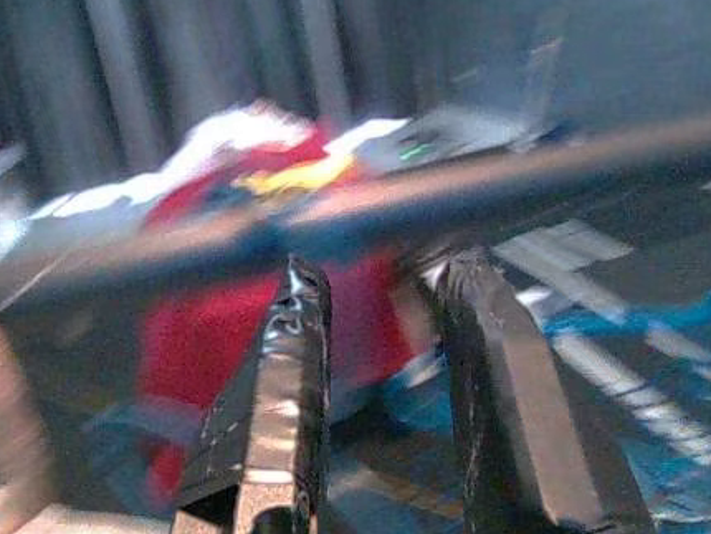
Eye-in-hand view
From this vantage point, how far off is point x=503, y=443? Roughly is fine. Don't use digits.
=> Seventy-one millimetres
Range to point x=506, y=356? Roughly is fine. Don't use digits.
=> Seventy-nine millimetres
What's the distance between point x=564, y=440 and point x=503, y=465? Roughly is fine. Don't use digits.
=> Seven millimetres
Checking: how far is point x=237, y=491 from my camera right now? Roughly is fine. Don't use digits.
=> Sixty-seven millimetres
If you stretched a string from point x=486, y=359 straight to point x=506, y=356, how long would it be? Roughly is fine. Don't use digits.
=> Two millimetres
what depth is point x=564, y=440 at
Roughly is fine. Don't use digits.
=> Sixty-nine millimetres
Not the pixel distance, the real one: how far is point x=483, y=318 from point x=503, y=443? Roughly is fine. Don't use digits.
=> Nineteen millimetres
